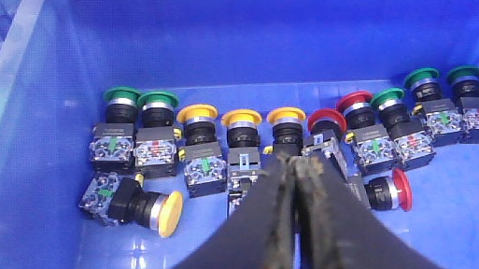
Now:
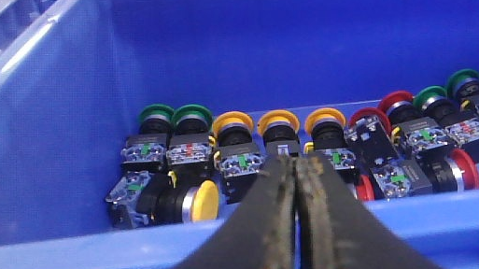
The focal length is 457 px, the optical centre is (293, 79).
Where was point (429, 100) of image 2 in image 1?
[386, 103]
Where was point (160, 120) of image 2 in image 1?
[126, 106]
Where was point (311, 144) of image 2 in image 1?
[271, 149]
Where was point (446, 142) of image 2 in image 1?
[392, 156]
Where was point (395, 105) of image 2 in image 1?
[353, 106]
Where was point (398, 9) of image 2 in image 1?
[372, 14]
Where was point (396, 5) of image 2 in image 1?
[371, 10]
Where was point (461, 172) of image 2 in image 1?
[398, 192]
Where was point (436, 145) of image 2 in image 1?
[382, 159]
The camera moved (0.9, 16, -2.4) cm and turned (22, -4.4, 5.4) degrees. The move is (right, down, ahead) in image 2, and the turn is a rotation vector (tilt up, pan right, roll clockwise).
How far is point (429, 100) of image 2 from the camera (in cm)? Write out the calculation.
In image 1: (386, 103)
Lens distortion: small
Corrected for the turn = (386, 103) rotated by (-22, 4.4, -5.4) degrees = (446, 282)
Disparity in y = 282 - 100 = 182 px
Pixels from centre = 282 - 79 = 203 px
Depth = (focal length × move down - pixels from centre × move ahead) / disparity = (457 × 16 - 203 × (-2.4)) / 182 = (7312 - (-487.2)) / 182 = 7799.2 / 182 = 42.9 cm
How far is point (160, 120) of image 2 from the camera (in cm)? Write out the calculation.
In image 1: (126, 106)
Lens distortion: small
Corrected for the turn = (126, 106) rotated by (-22, 4.4, -5.4) degrees = (161, 309)
Disparity in y = 309 - 120 = 189 px
Pixels from centre = 309 - 79 = 230 px
Depth = (focal length × move down - pixels from centre × move ahead) / disparity = (457 × 16 - 230 × (-2.4)) / 189 = (7312 - (-552)) / 189 = 7864 / 189 = 41.6 cm
